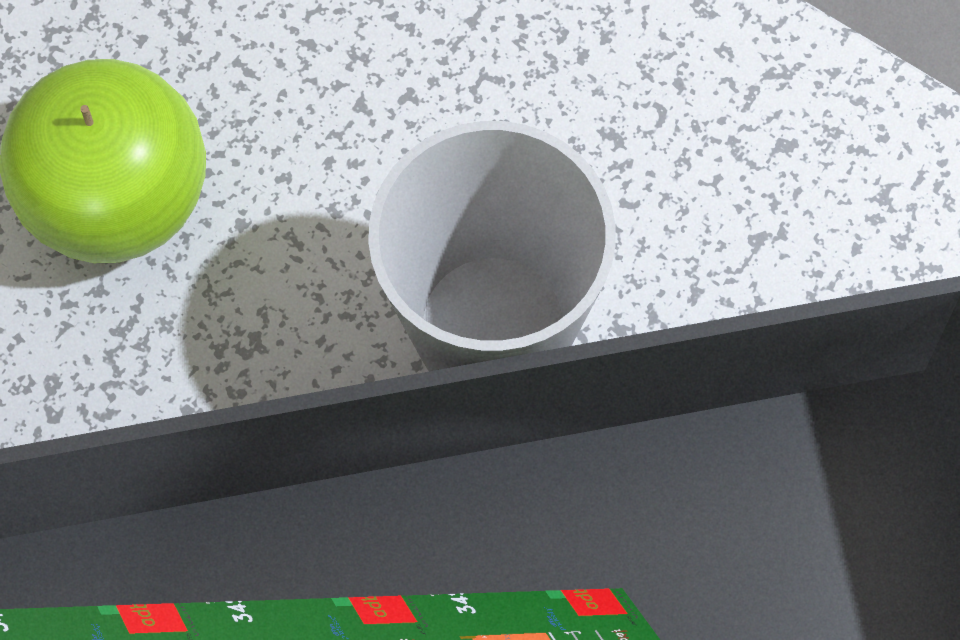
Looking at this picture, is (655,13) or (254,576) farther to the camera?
(655,13)

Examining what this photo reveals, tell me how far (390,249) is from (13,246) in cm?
14.2

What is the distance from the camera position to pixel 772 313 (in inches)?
29.85

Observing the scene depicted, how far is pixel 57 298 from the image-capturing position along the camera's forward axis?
84.2 cm

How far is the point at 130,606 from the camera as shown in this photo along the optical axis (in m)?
0.691

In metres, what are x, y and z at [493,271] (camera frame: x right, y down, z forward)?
(0.004, -0.016, 0.839)

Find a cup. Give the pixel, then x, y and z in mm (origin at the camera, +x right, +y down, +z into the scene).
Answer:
(491, 242), at (4, -25, 832)

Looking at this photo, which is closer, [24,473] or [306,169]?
[24,473]

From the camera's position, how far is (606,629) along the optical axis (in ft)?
2.436

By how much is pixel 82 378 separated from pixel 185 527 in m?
0.061

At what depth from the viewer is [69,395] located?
830mm

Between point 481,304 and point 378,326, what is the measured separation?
34 millimetres

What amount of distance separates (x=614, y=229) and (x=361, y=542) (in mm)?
131

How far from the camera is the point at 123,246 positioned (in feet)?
2.660

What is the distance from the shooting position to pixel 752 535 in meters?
0.810

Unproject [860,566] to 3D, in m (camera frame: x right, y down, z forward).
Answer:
(0.117, 0.076, 0.806)

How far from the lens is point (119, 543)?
0.811m

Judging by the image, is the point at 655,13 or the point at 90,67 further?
the point at 655,13
